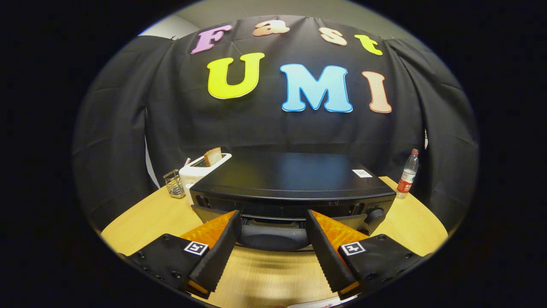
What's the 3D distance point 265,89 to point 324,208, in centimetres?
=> I get 61.4cm.
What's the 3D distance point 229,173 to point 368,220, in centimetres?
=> I get 24.5cm.
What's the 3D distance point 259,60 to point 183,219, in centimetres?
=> I get 81.4cm.
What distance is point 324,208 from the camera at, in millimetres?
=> 151mm.
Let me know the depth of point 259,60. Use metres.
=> I'd say 0.530m.
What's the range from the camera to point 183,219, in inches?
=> Maybe 10.1in.
